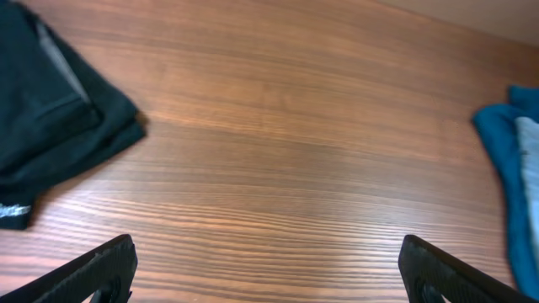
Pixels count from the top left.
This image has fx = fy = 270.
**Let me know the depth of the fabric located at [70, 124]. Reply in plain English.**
Around 12.5 in.

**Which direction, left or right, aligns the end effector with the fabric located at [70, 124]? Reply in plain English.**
Left.

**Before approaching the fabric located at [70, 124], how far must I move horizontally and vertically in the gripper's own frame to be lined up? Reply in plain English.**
It's 9.2 in left and 1.5 in down in the gripper's frame.

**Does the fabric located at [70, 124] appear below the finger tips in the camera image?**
No.

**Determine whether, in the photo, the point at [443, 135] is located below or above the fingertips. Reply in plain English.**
In the photo, the point at [443, 135] is above the fingertips.

